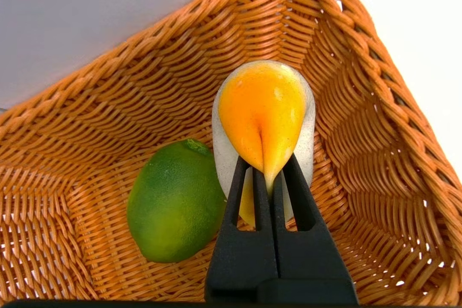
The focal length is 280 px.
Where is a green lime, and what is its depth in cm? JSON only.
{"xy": [173, 201], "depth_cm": 16.2}
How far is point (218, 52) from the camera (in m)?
0.173
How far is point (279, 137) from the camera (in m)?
0.088
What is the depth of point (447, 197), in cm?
12.1
